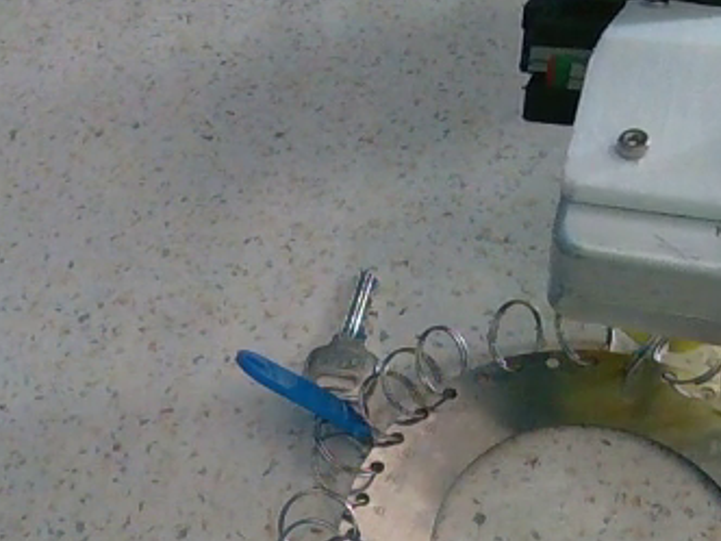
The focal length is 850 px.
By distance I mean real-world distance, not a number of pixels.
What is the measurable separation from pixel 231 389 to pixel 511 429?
9.3cm

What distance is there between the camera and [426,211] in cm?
32.1

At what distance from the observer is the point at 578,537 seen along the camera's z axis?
0.795 feet

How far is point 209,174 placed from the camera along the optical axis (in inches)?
13.69

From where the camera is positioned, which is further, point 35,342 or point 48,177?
point 48,177

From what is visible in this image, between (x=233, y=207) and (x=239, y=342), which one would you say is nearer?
(x=239, y=342)

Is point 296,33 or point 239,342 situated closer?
point 239,342

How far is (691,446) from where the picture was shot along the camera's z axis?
25.4cm

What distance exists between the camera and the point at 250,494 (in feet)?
0.854

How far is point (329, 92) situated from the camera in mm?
368

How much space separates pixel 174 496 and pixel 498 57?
22.4cm

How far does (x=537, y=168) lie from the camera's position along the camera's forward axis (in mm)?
328

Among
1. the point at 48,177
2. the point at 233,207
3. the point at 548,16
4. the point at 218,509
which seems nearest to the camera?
the point at 548,16

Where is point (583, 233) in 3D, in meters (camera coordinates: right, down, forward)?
(0.042, -0.007, 0.168)

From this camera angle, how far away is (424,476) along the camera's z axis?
0.258 m

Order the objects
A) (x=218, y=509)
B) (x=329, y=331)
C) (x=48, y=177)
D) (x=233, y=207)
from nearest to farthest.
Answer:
(x=218, y=509)
(x=329, y=331)
(x=233, y=207)
(x=48, y=177)

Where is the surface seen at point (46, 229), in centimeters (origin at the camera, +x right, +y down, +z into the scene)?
(-13.0, -1.7, 34.0)

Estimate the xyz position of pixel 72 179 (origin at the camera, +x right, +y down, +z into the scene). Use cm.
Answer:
(-12.4, -3.9, 35.6)

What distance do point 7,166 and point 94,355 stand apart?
0.392ft

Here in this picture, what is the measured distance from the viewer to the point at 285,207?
332mm

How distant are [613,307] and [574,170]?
3.0cm

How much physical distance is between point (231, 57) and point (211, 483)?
0.687ft

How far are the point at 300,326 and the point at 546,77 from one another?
4.91 inches
